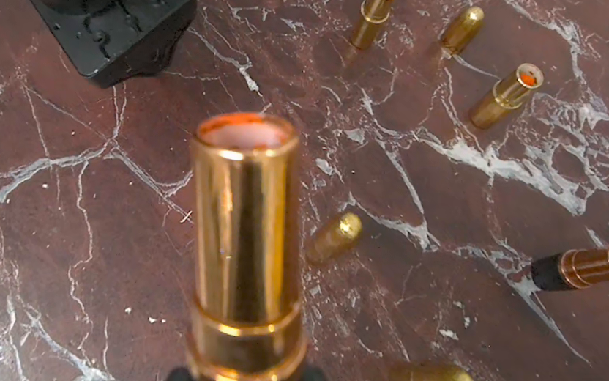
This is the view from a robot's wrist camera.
From where this photo was taken, how far away is the table at 7,213 (mm)?
292mm
is the point at 375,1 nearer to camera compared to the point at 82,13
No
Depth of the point at 555,288 from the viewer (mm)?
335mm
What's the camera's distance to the point at 150,185 (mm)?
313mm
Depth reading at the point at 157,154 (mm)?
319mm
Depth-wise, the point at 322,235 or the point at 25,43: which comes first?
The point at 322,235
Distance, the table at 7,213 to the point at 322,235 (mm)?
194mm
